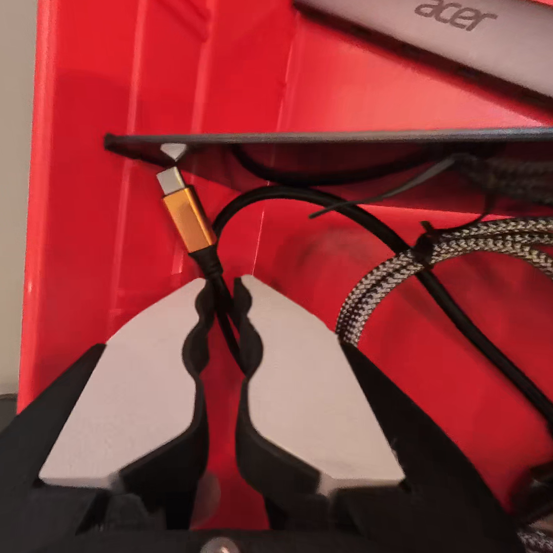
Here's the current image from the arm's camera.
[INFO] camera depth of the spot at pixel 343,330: 4.7in
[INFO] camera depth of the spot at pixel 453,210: 5.0in
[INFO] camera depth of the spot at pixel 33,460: 2.2in
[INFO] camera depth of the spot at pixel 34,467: 2.2in
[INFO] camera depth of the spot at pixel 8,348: 14.8in
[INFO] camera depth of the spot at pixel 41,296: 3.4in
